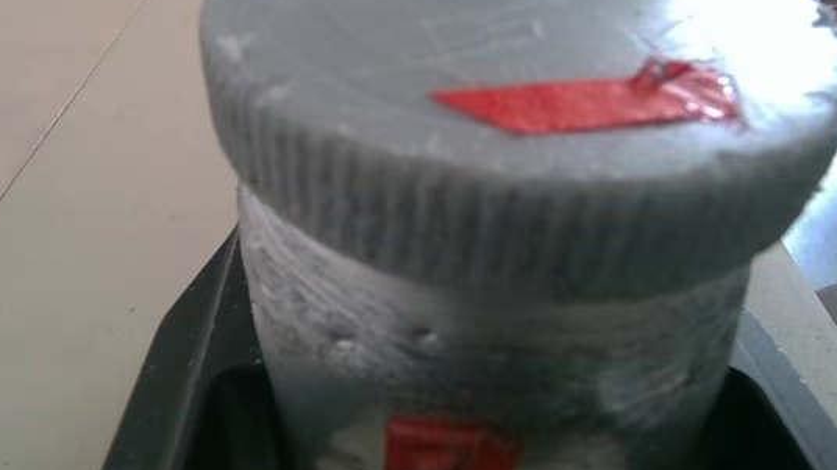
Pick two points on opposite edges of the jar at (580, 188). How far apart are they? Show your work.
Actual span ≈ 5.1 cm
Endpoints: (225, 153), (801, 211)
Apparent span = sqrt((801 - 225)^2 + (211 - 153)^2) = 579 px
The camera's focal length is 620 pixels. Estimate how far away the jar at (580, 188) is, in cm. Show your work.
Depth = focal length * actual span / apparent span = 620 * 5.1 / 579 = 5.5 cm
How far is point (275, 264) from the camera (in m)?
0.06
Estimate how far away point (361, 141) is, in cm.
4.9
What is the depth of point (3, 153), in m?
0.31
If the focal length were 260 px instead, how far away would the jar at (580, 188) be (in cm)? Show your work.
Depth = focal length * actual span / apparent span = 260 * 5.1 / 579 = 2.3 cm
